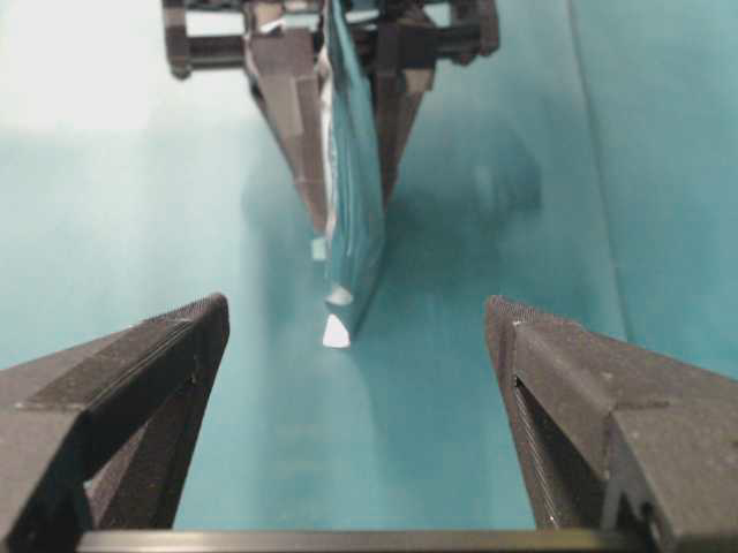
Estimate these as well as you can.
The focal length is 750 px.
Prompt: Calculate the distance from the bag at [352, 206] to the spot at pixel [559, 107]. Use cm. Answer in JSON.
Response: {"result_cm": 26.5}

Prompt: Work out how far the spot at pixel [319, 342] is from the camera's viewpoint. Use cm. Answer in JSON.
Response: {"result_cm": 37.8}

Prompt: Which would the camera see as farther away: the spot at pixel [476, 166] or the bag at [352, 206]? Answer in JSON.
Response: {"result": "spot at pixel [476, 166]"}

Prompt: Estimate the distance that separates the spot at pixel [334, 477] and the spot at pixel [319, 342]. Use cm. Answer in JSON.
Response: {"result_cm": 6.7}

